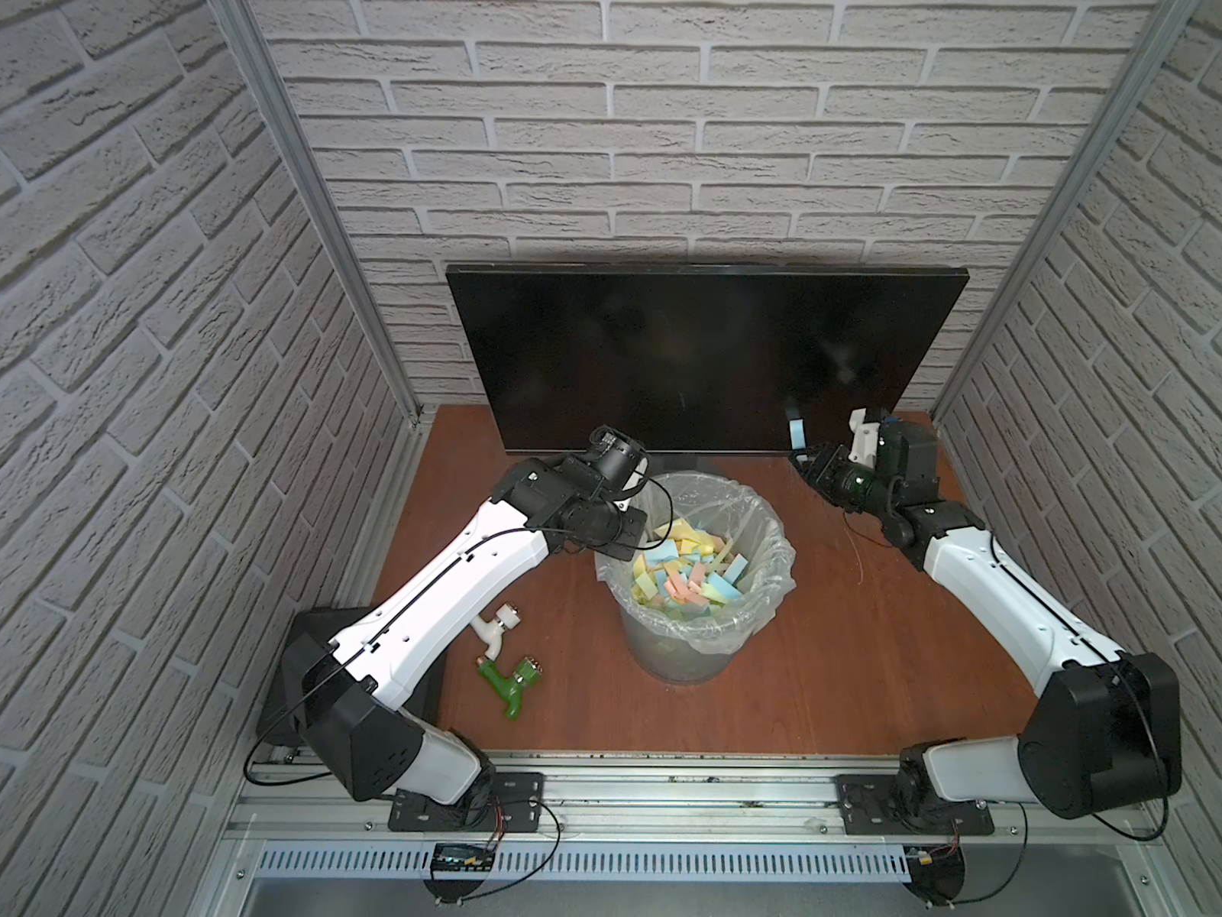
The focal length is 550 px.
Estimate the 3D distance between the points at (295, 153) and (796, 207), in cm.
77.5
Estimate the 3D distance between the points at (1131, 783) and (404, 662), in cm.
57.0
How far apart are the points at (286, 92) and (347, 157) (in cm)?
10.1
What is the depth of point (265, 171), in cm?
78.9
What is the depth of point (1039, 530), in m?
0.954
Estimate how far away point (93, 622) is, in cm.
54.7
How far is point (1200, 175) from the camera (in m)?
0.677
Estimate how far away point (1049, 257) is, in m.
0.943
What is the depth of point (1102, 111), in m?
0.792
